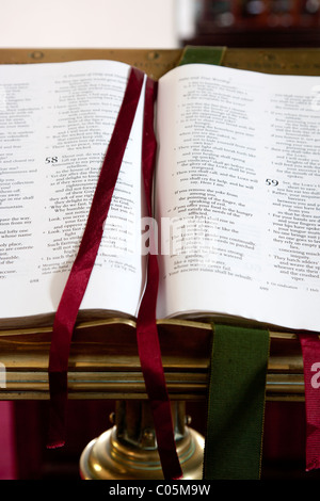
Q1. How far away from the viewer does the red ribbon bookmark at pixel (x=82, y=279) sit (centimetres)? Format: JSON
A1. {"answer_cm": 78.1}

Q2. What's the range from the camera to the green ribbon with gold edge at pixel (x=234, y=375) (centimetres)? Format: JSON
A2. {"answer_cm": 78.7}

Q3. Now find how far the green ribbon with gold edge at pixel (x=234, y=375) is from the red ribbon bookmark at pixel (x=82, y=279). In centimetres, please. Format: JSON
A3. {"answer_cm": 17.3}

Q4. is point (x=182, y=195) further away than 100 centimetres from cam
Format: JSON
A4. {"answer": false}

